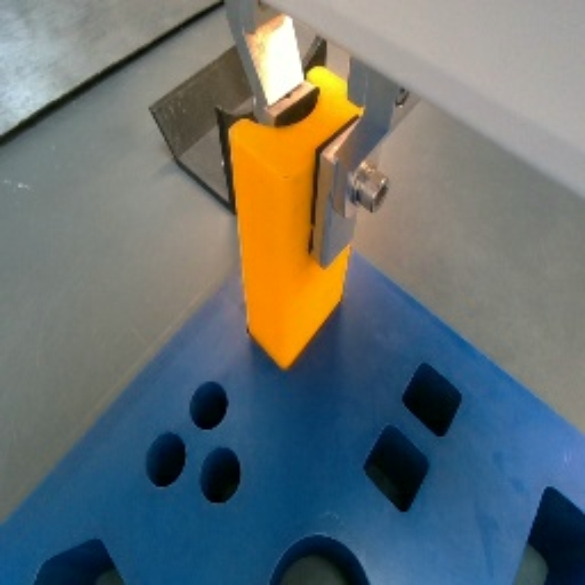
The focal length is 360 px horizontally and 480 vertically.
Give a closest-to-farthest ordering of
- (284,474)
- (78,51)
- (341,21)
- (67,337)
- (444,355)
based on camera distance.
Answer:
(341,21) < (284,474) < (444,355) < (67,337) < (78,51)

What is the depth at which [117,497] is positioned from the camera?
16.0cm

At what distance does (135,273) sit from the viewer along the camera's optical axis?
0.911 feet

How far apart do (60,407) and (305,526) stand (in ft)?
0.575

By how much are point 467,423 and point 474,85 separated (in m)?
0.139

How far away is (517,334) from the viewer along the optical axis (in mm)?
244

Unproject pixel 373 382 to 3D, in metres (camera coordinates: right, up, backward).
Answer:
(0.044, -0.033, -0.180)

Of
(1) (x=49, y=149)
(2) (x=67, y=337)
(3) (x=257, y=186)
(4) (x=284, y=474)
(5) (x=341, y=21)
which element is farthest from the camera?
(1) (x=49, y=149)

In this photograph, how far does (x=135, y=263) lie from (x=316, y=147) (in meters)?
0.207

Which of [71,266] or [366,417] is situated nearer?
[366,417]

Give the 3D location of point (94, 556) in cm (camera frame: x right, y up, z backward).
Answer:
(-9.1, -9.3, -16.8)

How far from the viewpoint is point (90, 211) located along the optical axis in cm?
30.8

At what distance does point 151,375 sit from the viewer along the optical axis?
185 millimetres

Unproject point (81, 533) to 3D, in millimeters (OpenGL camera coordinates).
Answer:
(-89, -78, -154)

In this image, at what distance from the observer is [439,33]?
2.55 inches

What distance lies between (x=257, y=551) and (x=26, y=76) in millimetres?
409

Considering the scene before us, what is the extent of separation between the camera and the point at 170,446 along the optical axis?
7.01 inches

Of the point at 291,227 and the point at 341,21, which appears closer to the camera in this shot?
the point at 341,21

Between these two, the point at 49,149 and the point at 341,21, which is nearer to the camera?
the point at 341,21

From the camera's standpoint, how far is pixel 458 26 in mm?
63

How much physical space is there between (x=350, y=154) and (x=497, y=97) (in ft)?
0.178

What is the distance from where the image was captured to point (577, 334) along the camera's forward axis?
24.2 cm

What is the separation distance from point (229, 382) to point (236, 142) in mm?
95
